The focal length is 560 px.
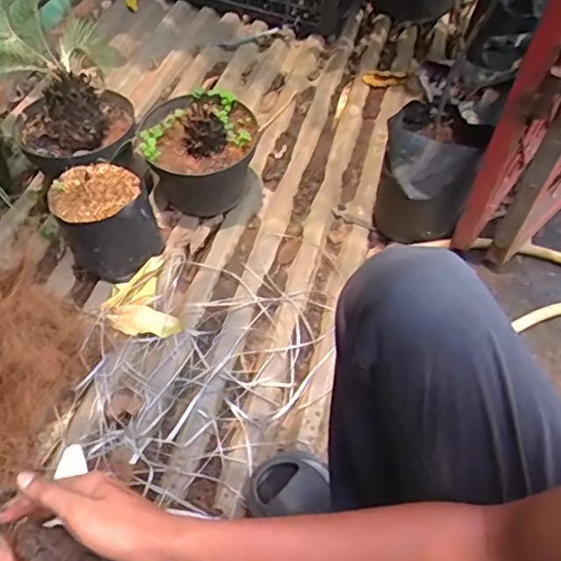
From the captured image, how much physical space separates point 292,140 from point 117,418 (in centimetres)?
71.0

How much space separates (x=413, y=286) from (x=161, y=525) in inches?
10.23

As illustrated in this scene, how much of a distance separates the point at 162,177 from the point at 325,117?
0.490 m

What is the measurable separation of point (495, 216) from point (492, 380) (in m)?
0.780

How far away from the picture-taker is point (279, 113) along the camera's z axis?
50.79 inches

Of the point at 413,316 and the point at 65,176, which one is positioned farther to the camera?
the point at 65,176

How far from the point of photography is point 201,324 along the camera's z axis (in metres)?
0.942

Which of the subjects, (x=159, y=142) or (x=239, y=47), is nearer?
(x=159, y=142)

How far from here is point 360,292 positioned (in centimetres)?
43.6

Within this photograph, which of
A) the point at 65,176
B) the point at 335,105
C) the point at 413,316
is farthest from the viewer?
the point at 335,105

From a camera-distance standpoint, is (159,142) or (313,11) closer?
(159,142)

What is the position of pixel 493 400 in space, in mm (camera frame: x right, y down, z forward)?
(158, 89, 418)

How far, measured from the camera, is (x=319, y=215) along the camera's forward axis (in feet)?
3.701

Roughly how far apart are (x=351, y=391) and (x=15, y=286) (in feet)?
2.100

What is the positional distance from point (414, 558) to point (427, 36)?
1.487 meters

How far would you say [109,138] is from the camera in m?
1.036

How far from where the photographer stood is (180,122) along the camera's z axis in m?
1.039

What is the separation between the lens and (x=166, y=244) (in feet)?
3.435

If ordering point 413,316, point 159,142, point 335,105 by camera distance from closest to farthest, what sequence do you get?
point 413,316, point 159,142, point 335,105

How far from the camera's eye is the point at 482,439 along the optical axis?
1.375ft

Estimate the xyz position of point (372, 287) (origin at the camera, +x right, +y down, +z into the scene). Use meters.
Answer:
(0.070, 0.005, 0.430)

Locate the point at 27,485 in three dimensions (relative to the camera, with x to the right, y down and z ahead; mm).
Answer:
(-190, 154, 424)

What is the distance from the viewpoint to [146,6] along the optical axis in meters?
1.591
